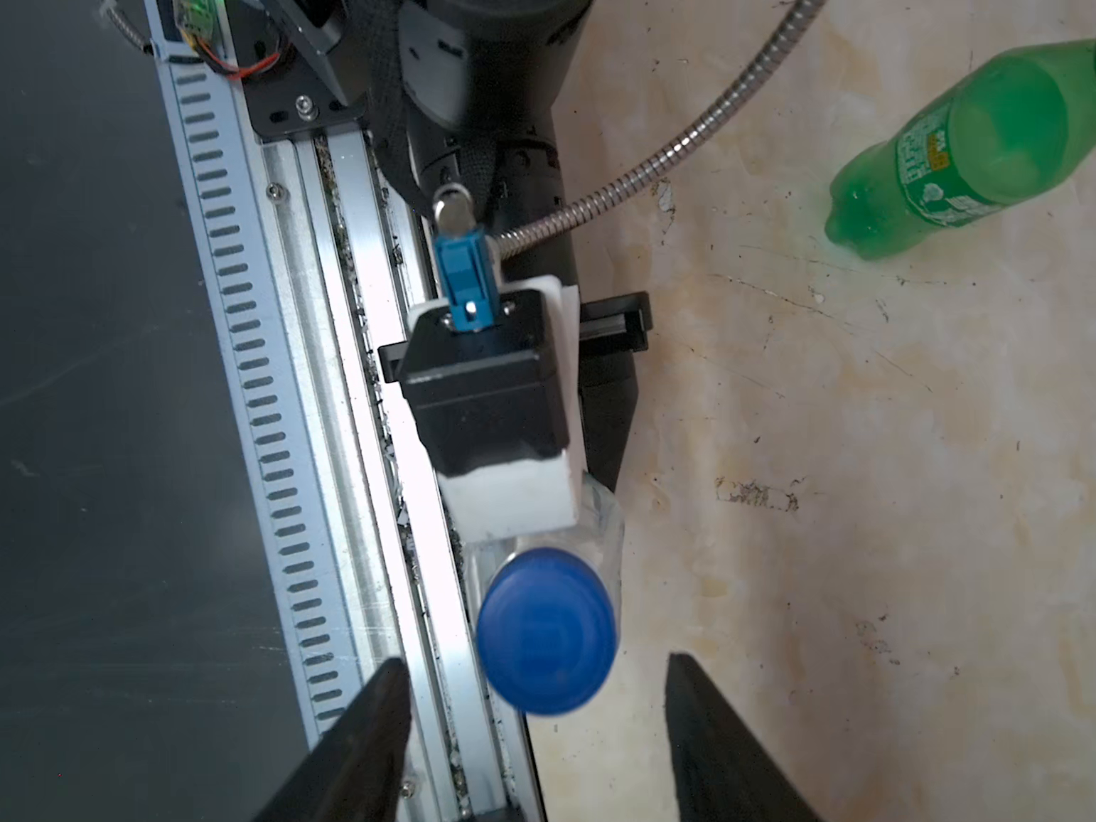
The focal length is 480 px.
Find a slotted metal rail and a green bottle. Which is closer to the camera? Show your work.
Slotted metal rail: pixel (265, 443), depth ≈ 29.4 cm
Green bottle: pixel (959, 155), depth ≈ 21.8 cm
Depths: 21.8 < 29.4
Answer: green bottle
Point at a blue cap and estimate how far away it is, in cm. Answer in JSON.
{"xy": [546, 635], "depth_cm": 10.2}
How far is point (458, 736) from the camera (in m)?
0.307
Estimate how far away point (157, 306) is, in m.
0.289
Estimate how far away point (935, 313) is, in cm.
32.4
